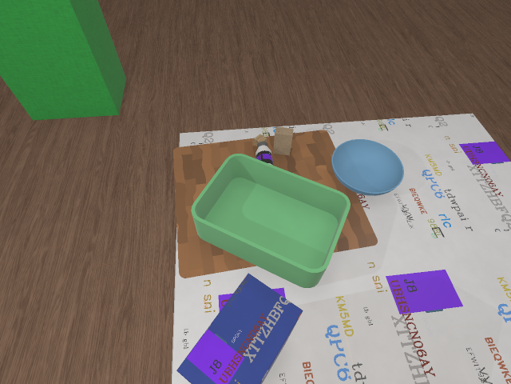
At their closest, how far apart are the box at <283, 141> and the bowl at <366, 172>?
4.3 in
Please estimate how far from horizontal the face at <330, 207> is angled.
90 deg
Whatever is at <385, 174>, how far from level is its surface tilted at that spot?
33 deg
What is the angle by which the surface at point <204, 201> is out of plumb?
1 deg
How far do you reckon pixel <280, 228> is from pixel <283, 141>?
9.3 in
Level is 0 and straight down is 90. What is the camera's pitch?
54 deg
